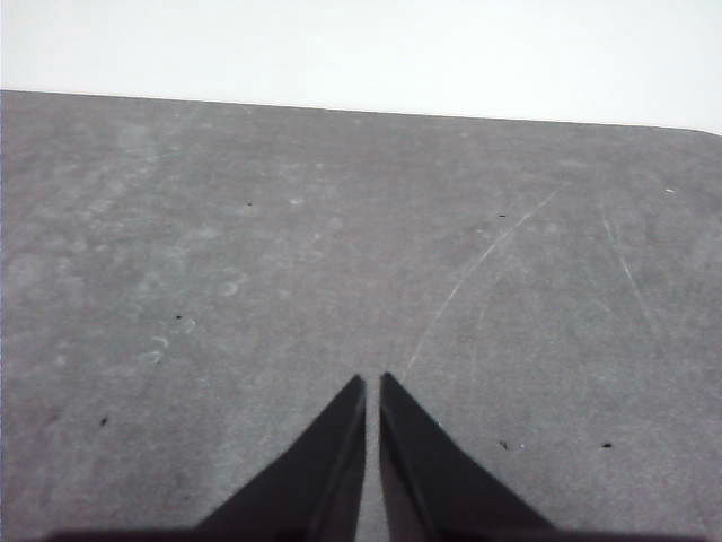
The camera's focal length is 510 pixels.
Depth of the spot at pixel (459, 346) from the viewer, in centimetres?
The spot at pixel (459, 346) sits about 31.1 cm away.

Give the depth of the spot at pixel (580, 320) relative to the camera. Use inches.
Its depth is about 13.4 in.

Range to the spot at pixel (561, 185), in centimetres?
The camera is 52.5 cm from the spot at pixel (561, 185).

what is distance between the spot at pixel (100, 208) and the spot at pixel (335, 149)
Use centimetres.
That's roughly 24.8 cm.

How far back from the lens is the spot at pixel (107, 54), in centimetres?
I'd say 63.3 cm.

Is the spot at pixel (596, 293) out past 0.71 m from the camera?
No

